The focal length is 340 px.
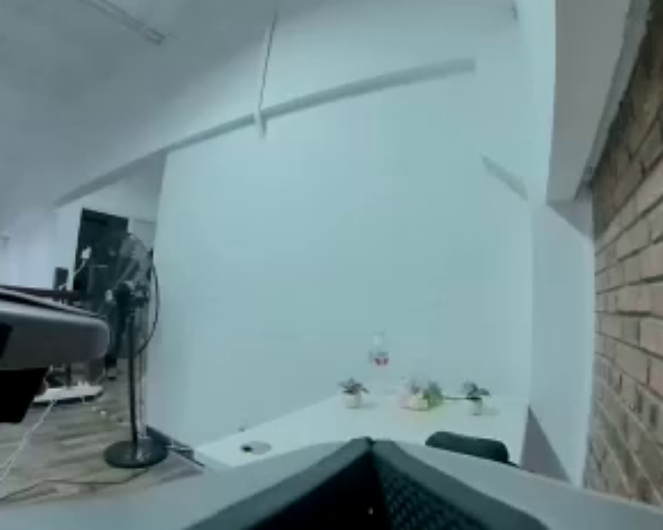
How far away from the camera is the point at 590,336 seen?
0.873 m

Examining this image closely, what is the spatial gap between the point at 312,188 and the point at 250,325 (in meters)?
0.784

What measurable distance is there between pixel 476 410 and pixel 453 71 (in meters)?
1.398

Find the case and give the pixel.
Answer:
(467, 448)

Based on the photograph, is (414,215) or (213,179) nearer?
(414,215)

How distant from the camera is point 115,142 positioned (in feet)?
9.482

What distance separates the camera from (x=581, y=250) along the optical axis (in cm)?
92.1

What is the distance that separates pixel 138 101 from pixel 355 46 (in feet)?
7.313

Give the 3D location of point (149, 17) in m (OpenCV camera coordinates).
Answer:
(-1.580, -2.075, 2.422)

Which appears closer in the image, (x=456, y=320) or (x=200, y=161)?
(x=456, y=320)

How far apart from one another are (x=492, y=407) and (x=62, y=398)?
345.0cm

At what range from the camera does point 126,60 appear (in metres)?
3.015

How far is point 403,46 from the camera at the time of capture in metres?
1.469

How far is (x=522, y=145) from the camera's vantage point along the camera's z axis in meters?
1.059

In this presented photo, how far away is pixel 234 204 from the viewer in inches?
78.15

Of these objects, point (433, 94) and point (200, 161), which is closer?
point (433, 94)

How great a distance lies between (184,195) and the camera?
2270 millimetres

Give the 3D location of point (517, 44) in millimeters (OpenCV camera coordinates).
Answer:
(708, -880, 1098)
